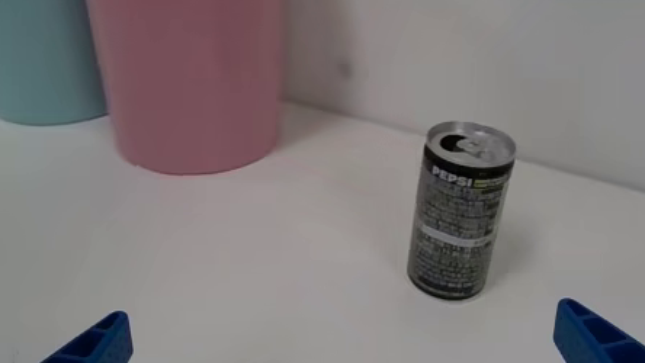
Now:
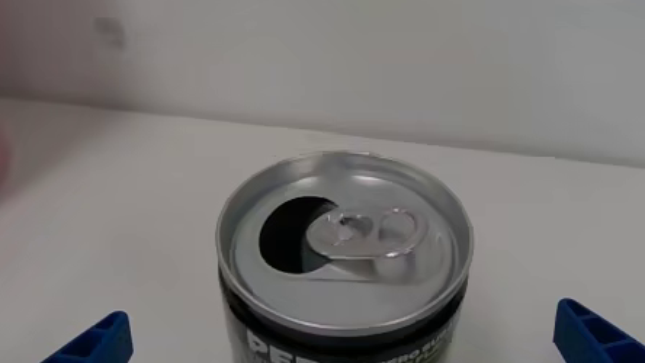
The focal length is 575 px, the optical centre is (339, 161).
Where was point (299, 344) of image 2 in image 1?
[450, 169]
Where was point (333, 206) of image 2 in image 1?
[467, 138]
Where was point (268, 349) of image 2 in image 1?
[439, 171]
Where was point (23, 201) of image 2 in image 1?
[291, 150]
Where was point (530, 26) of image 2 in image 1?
[591, 97]
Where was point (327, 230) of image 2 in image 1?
[464, 143]
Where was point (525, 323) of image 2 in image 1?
[553, 246]
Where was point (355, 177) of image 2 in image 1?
[476, 132]
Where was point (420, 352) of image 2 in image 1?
[491, 181]
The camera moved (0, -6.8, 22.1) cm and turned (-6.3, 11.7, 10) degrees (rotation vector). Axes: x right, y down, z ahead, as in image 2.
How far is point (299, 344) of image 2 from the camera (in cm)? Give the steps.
Same point in image 1: (450, 169)
Lens distortion: small
With the camera's turn undone = (450, 169) rotated by (6.3, -11.7, -10) degrees = (326, 97)
Disparity in y = 97 - 344 = -247 px
Pixels from centre = 97 - 161 = -64 px
Depth = (focal length × move down - pixels from centre × move ahead) / disparity = (575 × (-6.8) - (-64) × 22.1) / (-247) = (-3910 - (-1414.4)) / (-247) = -2495.6 / (-247) = 10.1 cm
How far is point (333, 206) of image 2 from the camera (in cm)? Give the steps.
Same point in image 1: (467, 138)
Lens distortion: small
With the camera's turn undone = (467, 138) rotated by (6.3, -11.7, -10) degrees = (337, 64)
Disparity in y = 64 - 206 = -142 px
Pixels from centre = 64 - 161 = -97 px
Depth = (focal length × move down - pixels from centre × move ahead) / disparity = (575 × (-6.8) - (-97) × 22.1) / (-142) = (-3910 - (-2143.7)) / (-142) = -1766.3 / (-142) = 12.4 cm
